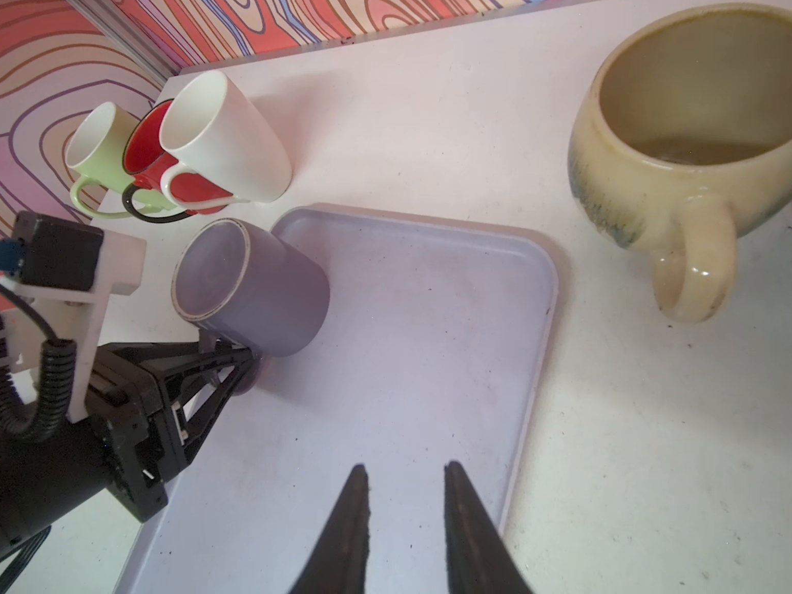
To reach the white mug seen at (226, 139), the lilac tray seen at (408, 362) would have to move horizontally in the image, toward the left.
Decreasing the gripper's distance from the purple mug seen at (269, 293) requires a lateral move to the left.
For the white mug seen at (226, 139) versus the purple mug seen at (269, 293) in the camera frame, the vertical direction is up.
